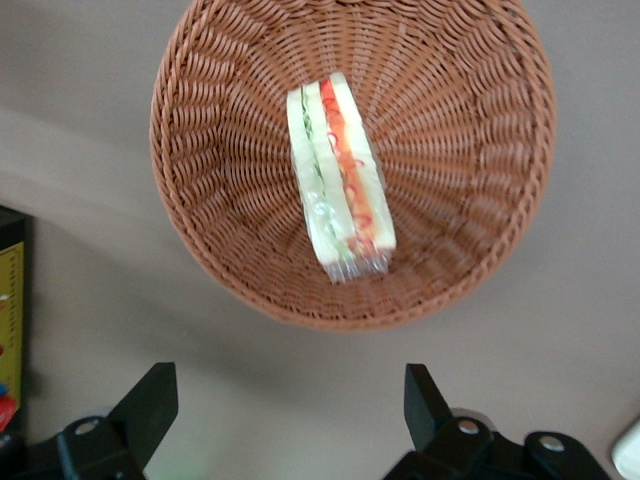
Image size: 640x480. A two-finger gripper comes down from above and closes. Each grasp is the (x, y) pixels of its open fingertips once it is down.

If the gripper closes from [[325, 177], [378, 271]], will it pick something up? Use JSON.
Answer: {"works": false, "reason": "slips"}

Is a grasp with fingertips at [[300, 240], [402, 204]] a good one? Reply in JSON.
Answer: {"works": true}

